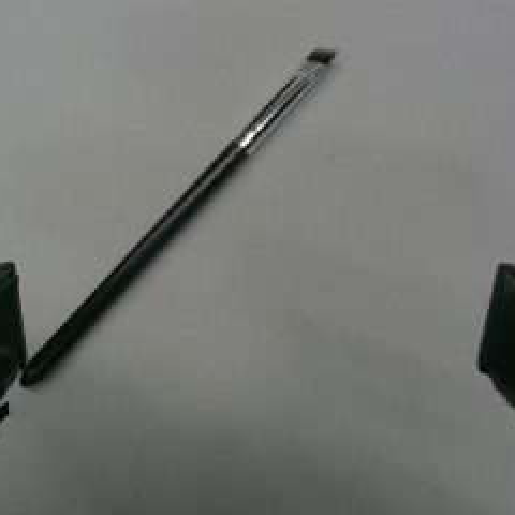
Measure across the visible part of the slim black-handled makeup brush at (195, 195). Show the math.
Physical size ~ 15.4 cm
Endpoints: (22, 385), (330, 49)
Size in pixels = sqrt((330 - 22)**2 + (385 - 49)**2) = 456 px
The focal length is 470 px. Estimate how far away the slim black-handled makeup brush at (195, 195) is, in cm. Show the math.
Distance = focal length * physical size / size in pixels = 470 * 15.4 / 456 = 15.9 cm
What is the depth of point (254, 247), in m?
0.152
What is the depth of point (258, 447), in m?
0.140
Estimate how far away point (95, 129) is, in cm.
16.6
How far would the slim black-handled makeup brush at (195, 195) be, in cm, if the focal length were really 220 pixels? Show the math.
Distance = focal length * physical size / size in pixels = 220 * 15.4 / 456 = 7.4 cm
